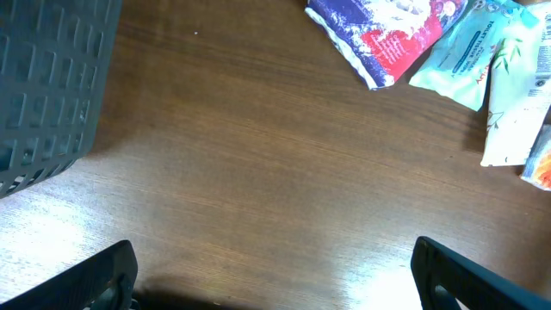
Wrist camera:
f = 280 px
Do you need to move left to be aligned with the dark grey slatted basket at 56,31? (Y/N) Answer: Y
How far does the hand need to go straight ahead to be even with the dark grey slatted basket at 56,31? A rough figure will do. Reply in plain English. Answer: The along-axis distance from the fingertips to the dark grey slatted basket at 56,31 works out to 0.18 meters.
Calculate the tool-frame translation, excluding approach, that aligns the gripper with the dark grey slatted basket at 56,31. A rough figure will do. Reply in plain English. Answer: Aligning the claw with the dark grey slatted basket at 56,31 in the gripper frame takes 0.18 meters left and 0.06 meters up.
